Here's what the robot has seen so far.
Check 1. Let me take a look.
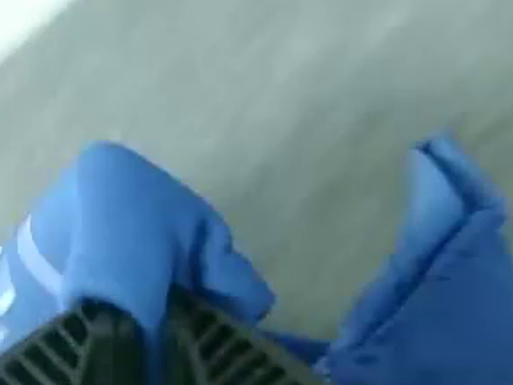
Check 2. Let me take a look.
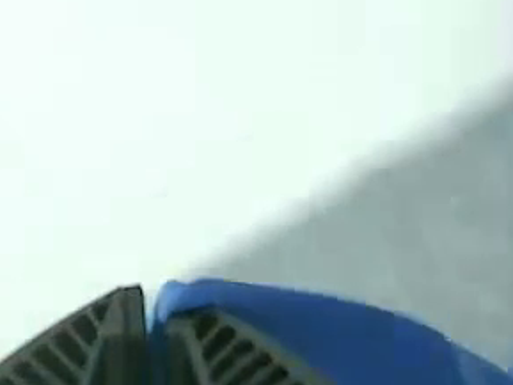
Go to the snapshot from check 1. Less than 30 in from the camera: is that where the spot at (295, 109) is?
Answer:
yes
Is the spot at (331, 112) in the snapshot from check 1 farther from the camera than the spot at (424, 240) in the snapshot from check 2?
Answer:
no
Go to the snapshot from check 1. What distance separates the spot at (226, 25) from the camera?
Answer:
16 in
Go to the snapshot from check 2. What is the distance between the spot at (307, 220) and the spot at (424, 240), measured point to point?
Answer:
4 in
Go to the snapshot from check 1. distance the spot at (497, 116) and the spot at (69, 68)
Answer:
9 in
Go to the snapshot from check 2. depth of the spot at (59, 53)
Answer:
21 in
